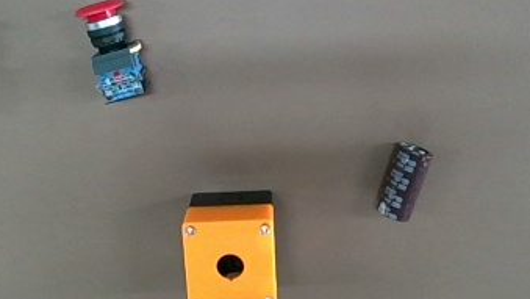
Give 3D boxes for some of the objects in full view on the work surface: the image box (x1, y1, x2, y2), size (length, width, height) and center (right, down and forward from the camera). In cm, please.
- black cylindrical capacitor: [377, 142, 433, 222]; [6.6, 2.9, 2.4]; [11.7, 2.6, 52.1] cm

